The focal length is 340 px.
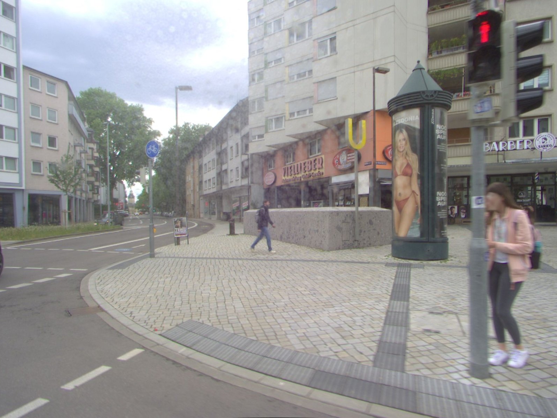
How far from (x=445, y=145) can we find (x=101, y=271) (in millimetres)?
10050

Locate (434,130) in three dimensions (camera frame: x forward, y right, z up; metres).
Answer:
(9.24, 4.18, 2.01)

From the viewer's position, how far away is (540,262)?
130 inches

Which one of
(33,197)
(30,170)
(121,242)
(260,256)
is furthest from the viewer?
(33,197)

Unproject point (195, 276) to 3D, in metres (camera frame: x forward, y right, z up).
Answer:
(8.07, -1.97, -1.54)

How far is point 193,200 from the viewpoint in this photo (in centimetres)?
6792

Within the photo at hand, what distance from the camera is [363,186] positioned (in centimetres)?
2136

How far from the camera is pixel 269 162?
36.1m

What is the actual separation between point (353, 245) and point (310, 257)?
2.39 metres

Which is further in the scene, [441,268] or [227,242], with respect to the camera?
[227,242]

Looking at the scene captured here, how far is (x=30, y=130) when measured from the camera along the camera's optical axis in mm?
34756

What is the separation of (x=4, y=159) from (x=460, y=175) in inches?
1541

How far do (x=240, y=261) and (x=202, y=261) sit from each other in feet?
4.03

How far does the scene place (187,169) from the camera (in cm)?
7704

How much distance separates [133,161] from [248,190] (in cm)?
4750

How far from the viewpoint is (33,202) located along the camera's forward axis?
40304 mm

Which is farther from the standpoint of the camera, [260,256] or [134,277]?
[260,256]

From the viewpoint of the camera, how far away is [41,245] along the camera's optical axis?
15716mm

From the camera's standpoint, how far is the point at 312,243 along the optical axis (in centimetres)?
1280

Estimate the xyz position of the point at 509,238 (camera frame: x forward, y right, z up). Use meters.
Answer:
(3.35, 2.25, -0.28)

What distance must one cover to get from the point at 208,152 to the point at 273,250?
156 feet

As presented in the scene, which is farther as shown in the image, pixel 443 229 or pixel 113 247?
pixel 113 247

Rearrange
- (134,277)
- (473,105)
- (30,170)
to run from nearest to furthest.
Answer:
1. (473,105)
2. (134,277)
3. (30,170)
